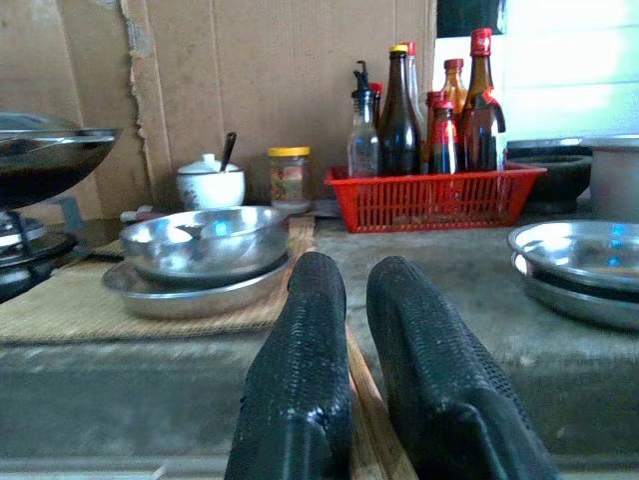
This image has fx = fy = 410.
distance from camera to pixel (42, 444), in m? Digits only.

0.292

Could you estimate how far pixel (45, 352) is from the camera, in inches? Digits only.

11.5

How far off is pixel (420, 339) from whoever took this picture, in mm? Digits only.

64

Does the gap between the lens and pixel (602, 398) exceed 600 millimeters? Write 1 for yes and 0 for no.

0

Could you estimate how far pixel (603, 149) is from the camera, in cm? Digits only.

49.3

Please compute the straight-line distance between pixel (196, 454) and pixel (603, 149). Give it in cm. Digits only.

54.7

